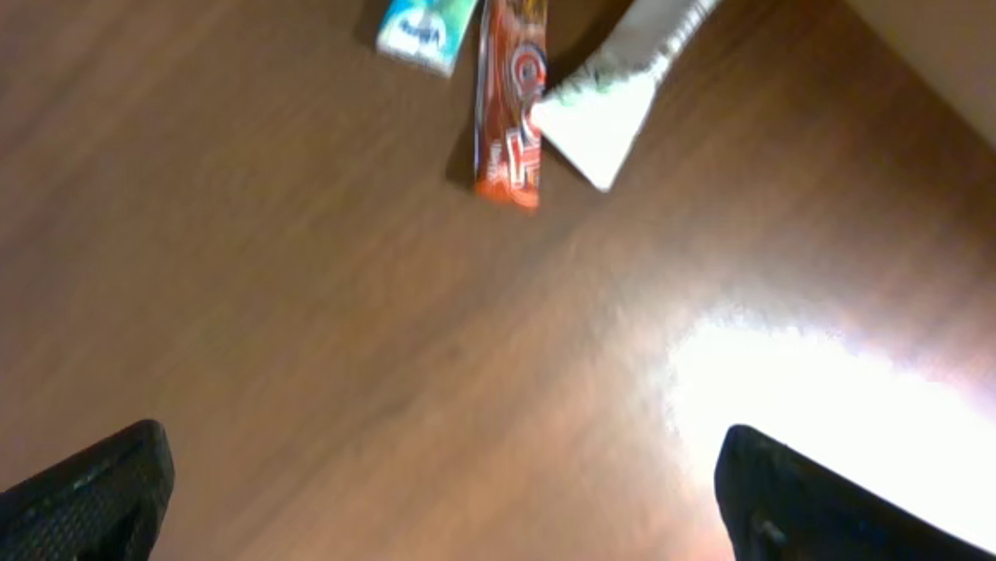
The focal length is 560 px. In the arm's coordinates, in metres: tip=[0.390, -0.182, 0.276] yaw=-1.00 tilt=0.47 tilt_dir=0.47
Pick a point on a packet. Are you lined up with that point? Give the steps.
Packet: pixel (516, 7)
Going straight down, the gripper lands at: (420, 315)
Gap right in the image ≈ 0.063 m
Gap up in the image ≈ 0.206 m
Image right, in the arm's axes = (cos(yaw), sin(yaw)) = (cos(-1.00), sin(-1.00)) = (0.540, -0.841)
Image up, in the arm's axes = (-sin(yaw), cos(yaw)) = (0.841, 0.540)
Move = gap right * image right + gap up * image up = 0.063 * (0.540, -0.841) + 0.206 * (0.841, 0.540) = (0.207, 0.058) m
New position = tip + move = (0.390, -0.182) + (0.207, 0.058) = (0.597, -0.124) m
Length of the move = sqrt(0.207^2 + 0.058^2) = 0.215 m
Lined up (within 0.02 m)? 0.215 >= 0.02, so no
